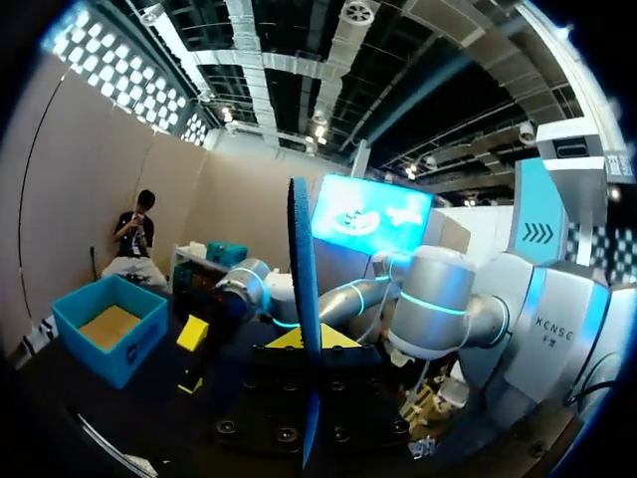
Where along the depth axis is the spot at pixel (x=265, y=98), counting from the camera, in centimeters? about 482.4 cm
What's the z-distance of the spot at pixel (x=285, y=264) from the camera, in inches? about 92.4 in
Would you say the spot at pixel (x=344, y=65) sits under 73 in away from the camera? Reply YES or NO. NO
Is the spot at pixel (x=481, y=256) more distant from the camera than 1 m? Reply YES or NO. YES
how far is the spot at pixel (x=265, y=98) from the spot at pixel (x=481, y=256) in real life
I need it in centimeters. about 622.8 cm
